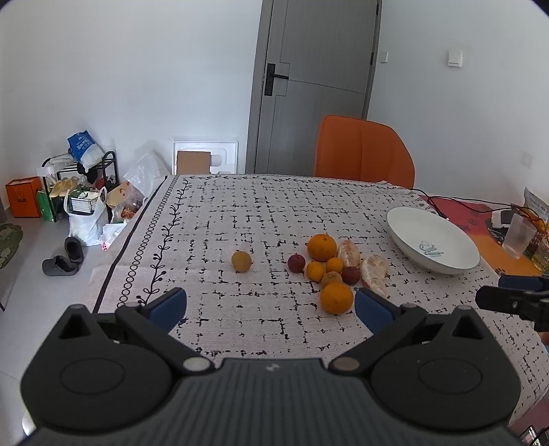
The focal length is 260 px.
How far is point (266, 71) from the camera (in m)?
1.48
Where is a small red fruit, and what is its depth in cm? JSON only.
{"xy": [296, 262], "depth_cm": 33.4}
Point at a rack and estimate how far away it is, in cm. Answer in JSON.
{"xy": [109, 160], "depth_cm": 150.9}
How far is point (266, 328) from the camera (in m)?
0.26
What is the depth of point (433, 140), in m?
1.09
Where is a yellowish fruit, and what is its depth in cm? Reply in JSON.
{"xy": [241, 259], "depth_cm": 32.3}
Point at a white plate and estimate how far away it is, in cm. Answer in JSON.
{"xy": [431, 242], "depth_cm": 43.7}
